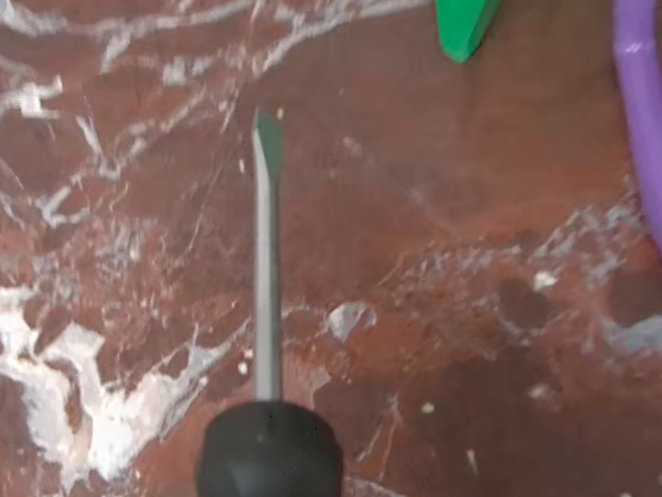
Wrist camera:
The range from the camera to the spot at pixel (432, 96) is 19.3 cm.
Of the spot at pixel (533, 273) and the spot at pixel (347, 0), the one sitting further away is the spot at pixel (347, 0).
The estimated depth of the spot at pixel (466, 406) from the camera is 16.7 cm.
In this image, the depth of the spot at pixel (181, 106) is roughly 19.9 cm.
